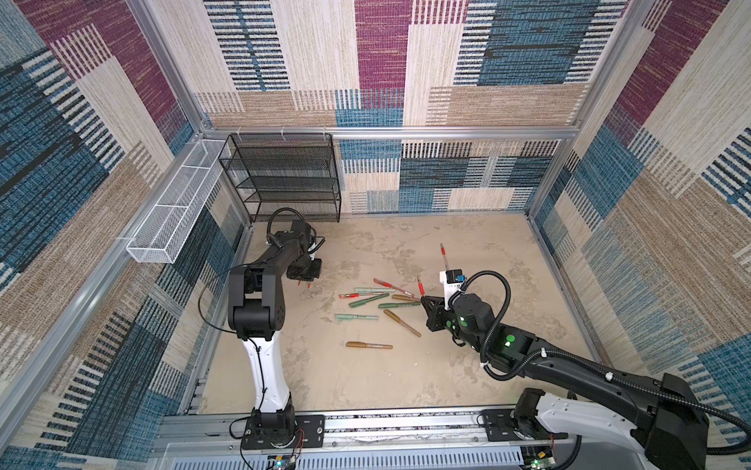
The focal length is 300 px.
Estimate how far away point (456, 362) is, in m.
0.858
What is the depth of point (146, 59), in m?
0.740
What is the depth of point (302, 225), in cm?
86.3
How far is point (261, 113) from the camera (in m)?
0.920
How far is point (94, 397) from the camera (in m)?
0.591
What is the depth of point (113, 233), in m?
0.641
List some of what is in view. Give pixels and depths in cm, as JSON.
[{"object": "black wire mesh shelf", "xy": [279, 177], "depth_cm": 111.1}, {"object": "aluminium front rail", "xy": [176, 443], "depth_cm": 73.9}, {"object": "brown pen diagonal", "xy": [399, 320], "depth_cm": 92.8}, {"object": "white wire mesh basket", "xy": [161, 234], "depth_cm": 72.0}]
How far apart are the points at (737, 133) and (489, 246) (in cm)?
66.1
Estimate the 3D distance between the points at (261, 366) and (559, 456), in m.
0.728
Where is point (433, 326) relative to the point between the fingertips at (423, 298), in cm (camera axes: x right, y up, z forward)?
1.0, -4.5, -10.0
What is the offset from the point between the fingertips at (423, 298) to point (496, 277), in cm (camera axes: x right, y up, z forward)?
13.8, 7.1, -14.1
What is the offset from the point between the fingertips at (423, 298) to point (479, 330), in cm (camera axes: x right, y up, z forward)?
8.2, -2.7, -19.9
